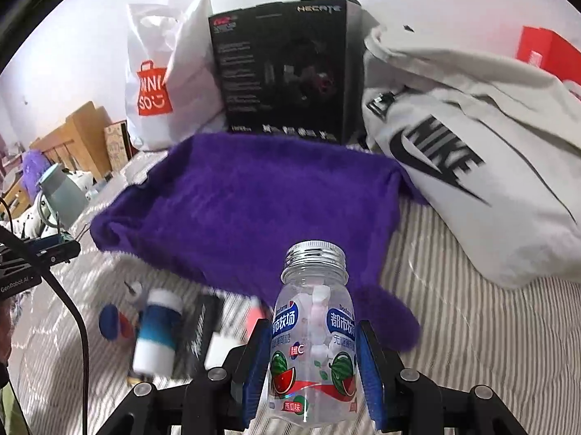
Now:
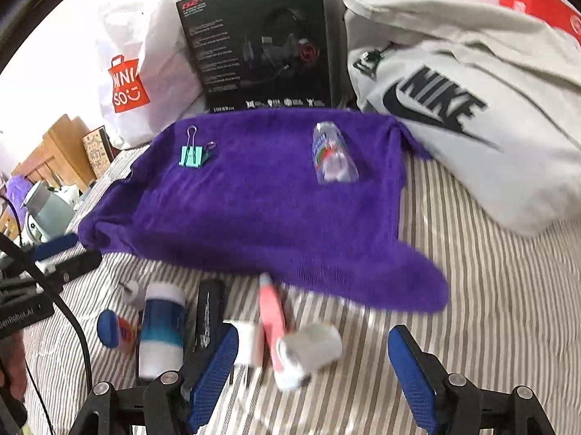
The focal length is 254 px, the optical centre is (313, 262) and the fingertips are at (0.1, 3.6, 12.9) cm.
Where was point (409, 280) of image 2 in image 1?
[384, 318]
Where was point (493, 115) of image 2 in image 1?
[487, 172]
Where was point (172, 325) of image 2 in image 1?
[169, 330]
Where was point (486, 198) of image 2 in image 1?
[472, 249]
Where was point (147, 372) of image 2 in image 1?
[142, 367]
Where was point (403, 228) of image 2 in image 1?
[387, 269]
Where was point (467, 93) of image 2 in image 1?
[467, 147]
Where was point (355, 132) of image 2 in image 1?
[358, 171]
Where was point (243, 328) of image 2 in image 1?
[230, 343]
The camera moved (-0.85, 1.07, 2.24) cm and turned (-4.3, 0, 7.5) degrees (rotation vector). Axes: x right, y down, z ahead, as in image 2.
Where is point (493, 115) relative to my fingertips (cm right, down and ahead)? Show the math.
Match in image 1: (487, 172)
Lens distortion: too large to triangulate
Estimated depth ~ 14.4 cm
Right of the camera ~ 14.9 cm
Down from the camera ~ -12.2 cm
Offset = (right, down, depth) - fingertips = (14.9, -12.2, 14.4) - (0.1, 3.6, 12.9) = (14.8, -15.8, 1.5) cm
Between the fingers? no
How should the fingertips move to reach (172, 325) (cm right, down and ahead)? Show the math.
Match in image 1: (169, 330)
Lens distortion: too large to triangulate
Estimated depth ~ 16.2 cm
Right of the camera ~ -10.4 cm
Down from the camera ~ 4.6 cm
Offset = (right, down, depth) - fingertips = (-10.4, 4.6, 16.2) - (0.1, 3.6, 12.9) = (-10.5, 1.0, 3.3) cm
Between the fingers? no
